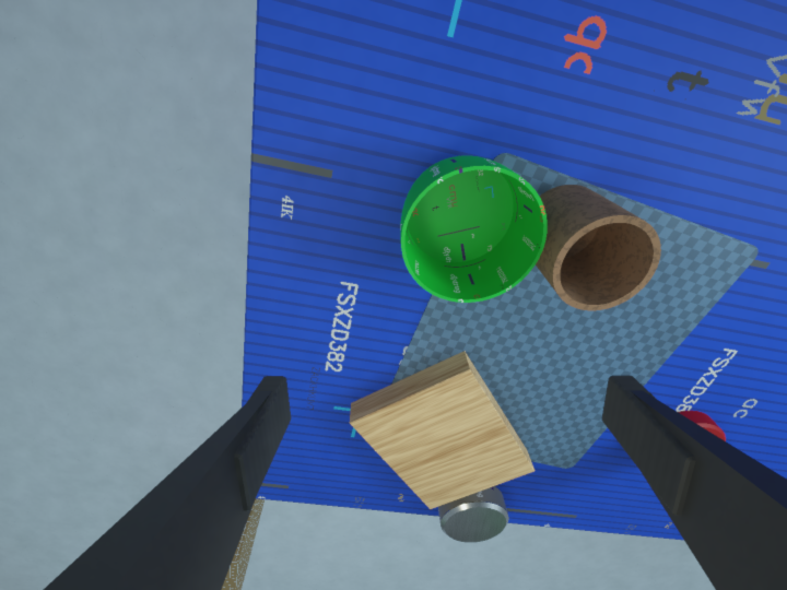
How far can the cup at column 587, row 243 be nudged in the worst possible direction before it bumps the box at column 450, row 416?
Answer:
111 mm.
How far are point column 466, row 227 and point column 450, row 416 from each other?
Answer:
194 mm.
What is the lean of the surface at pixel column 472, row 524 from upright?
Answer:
90 deg.
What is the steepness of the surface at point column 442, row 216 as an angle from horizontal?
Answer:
0 deg.
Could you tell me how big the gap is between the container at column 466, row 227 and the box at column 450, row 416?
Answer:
96 mm.
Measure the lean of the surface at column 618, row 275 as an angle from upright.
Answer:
0 deg.
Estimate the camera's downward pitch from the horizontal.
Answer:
60 deg.
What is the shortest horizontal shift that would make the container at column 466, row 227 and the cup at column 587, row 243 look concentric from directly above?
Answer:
89 mm.
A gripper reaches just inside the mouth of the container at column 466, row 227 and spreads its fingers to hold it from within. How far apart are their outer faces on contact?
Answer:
93 mm.
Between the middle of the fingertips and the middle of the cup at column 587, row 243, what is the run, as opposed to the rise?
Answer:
138 mm.
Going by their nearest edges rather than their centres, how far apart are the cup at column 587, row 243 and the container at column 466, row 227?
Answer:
4 mm.
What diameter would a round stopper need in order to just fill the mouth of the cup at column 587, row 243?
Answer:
61 mm.
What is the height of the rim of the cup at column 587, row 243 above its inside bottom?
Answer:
73 mm.
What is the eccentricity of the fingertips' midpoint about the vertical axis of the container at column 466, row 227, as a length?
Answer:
51 mm.
